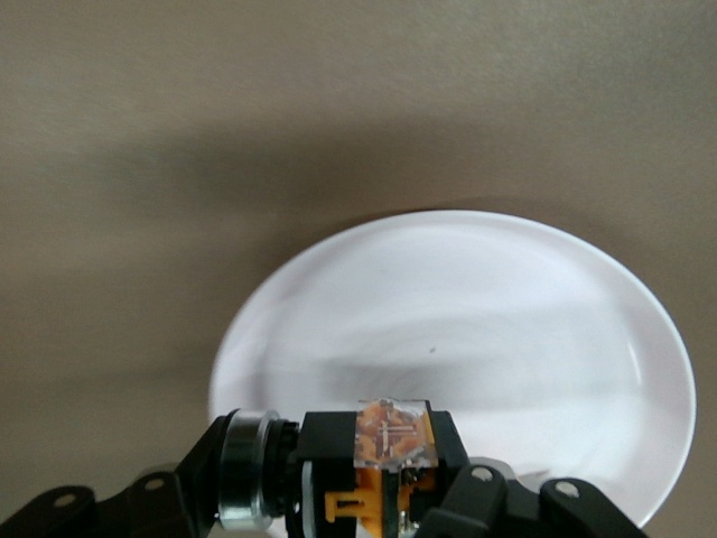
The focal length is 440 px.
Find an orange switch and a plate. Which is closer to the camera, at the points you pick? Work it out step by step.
Orange switch: at (387, 465), depth: about 11.5 cm
Plate: at (538, 325), depth: about 16.3 cm
Comparison: 11.5 < 16.3
Closer to the camera: orange switch
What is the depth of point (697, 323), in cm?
16.2
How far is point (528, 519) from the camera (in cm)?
10.0
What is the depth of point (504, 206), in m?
0.154
